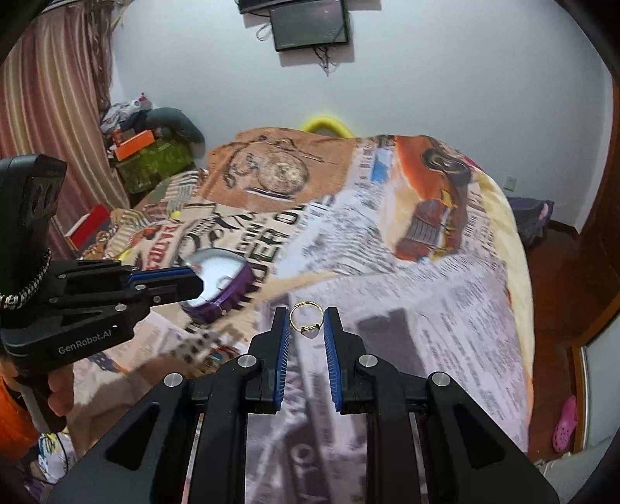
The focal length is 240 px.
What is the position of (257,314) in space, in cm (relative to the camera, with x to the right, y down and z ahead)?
(-4.5, 5.7, 23.1)

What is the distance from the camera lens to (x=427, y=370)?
18.3 cm

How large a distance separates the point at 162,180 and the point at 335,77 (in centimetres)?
109.3

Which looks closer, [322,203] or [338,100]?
[322,203]

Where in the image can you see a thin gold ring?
[306,320]

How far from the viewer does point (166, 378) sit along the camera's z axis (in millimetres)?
65

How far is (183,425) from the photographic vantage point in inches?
2.10

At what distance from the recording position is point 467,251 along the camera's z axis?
0.341m

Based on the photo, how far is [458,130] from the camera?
99.0 cm

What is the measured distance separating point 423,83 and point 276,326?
137.7cm

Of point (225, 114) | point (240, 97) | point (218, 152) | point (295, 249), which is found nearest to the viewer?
point (295, 249)

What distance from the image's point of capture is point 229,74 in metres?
1.126

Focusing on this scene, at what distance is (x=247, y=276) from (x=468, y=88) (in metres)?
1.405

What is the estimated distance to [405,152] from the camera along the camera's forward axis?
0.584 m

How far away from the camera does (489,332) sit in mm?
193

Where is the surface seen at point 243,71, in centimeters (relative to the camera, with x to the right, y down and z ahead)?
(-35.7, -112.4, 110.1)

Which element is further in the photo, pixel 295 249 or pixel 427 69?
pixel 427 69

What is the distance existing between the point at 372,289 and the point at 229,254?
18.3cm
